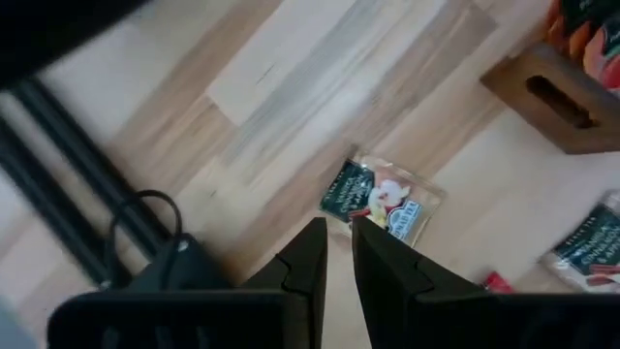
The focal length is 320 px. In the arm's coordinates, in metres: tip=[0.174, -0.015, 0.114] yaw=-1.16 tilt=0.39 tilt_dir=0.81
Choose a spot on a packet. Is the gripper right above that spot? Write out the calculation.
Packet: at (375, 192)
Spot straight below the gripper: (353, 205)
Error right in the picture ≈ 0.016 m
Error up in the picture ≈ 0.009 m
Picture right, in the arm's axes = (cos(yaw), sin(yaw)) = (cos(-1.16), sin(-1.16)) = (0.399, -0.917)
Picture up, in the arm's axes = (-sin(yaw), cos(yaw)) = (0.917, 0.399)
Move = error right · picture right + error up · picture up = 0.016 · (0.399, -0.917) + 0.009 · (0.917, 0.399) = (0.015, -0.011) m
Goal = tip + move = (0.174, -0.015) + (0.015, -0.011) = (0.189, -0.026) m
Distance to move = √(0.015² + (-0.011)²) = 0.019 m
Lined up (within 0.02 m)? 0.019 < 0.02, so yes
